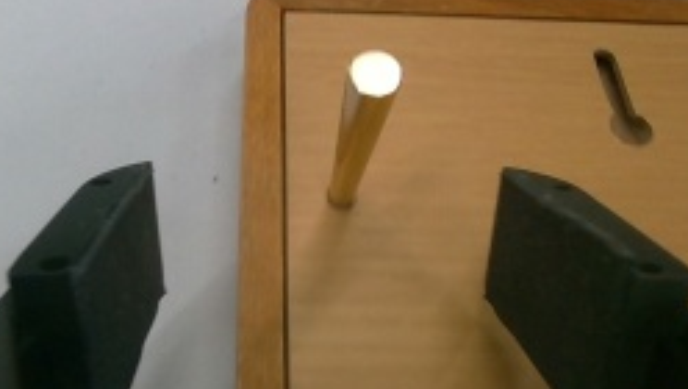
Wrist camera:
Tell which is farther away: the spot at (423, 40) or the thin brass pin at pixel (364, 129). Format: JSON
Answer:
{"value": "spot at (423, 40)"}
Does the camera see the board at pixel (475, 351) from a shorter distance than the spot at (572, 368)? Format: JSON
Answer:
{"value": false}
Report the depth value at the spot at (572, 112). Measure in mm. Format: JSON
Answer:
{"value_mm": 143}
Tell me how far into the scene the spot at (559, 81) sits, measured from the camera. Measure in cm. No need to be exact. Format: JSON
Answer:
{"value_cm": 15}
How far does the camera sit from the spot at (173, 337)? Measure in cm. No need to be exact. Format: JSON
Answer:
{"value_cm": 13}
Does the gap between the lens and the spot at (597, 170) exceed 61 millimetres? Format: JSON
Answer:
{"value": true}
